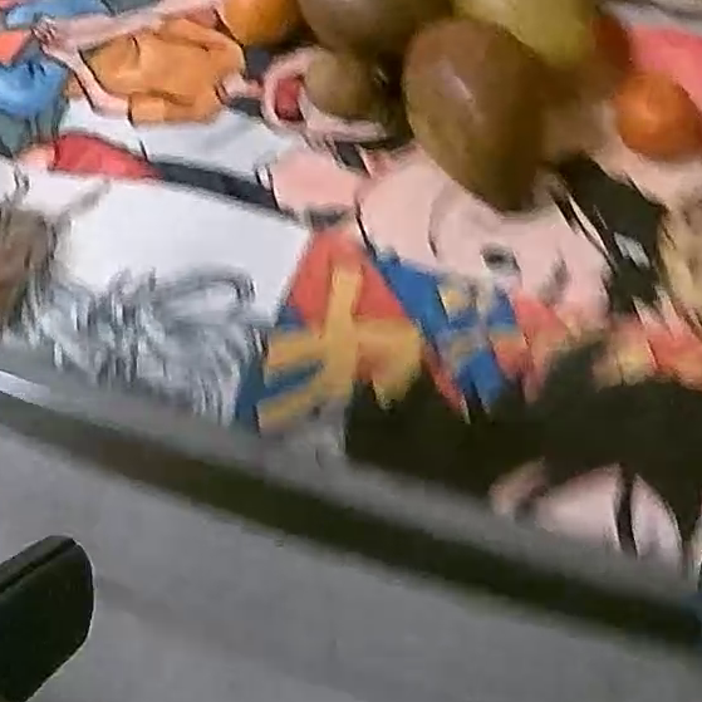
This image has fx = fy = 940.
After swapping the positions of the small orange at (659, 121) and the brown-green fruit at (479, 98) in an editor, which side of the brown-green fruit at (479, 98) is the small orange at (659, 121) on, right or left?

Left

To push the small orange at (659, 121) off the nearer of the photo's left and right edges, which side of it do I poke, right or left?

Left

